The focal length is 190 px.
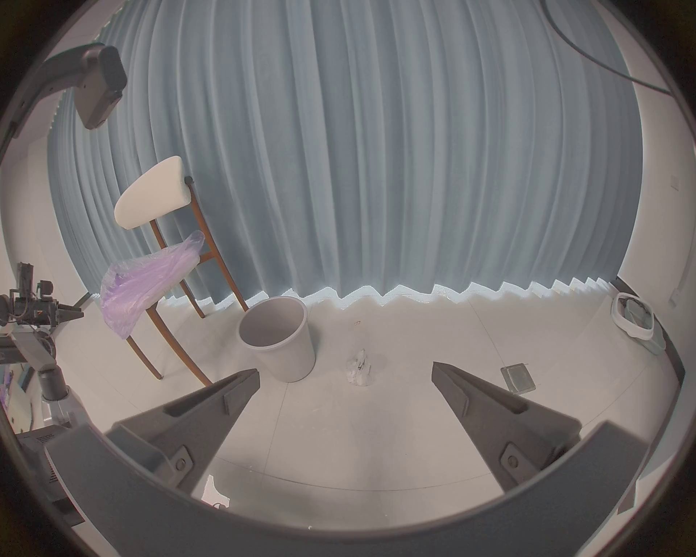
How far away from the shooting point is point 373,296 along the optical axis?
0.930 meters

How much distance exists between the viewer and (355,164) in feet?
2.004

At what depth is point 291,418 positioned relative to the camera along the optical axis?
1.536 ft

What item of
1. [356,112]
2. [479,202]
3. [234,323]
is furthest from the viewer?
[234,323]

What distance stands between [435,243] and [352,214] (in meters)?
0.379

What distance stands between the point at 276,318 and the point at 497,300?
1.074 meters

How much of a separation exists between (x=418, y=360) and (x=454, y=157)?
0.756 meters

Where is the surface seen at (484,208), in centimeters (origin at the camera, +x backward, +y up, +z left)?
(-65.3, 29.7, -57.6)

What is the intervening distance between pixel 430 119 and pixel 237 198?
2.613 feet

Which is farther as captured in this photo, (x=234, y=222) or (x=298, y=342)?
(x=234, y=222)

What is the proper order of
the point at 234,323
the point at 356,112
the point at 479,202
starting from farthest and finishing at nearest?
the point at 234,323
the point at 479,202
the point at 356,112

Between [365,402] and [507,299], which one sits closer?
[365,402]

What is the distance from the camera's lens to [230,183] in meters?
0.644

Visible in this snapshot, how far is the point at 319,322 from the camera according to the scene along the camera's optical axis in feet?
2.646

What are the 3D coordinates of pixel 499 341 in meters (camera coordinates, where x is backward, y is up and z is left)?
(-0.637, -0.262, -0.643)

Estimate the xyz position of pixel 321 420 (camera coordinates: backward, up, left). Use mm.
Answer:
(-467, -411, 75)

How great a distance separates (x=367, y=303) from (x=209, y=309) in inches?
33.81

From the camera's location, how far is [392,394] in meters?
0.530

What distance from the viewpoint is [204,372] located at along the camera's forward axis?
0.577 meters

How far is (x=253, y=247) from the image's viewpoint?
80.7 cm

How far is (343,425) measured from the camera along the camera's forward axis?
1.493 ft

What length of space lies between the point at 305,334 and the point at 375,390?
0.287 meters

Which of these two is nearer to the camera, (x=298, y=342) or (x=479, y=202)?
(x=298, y=342)
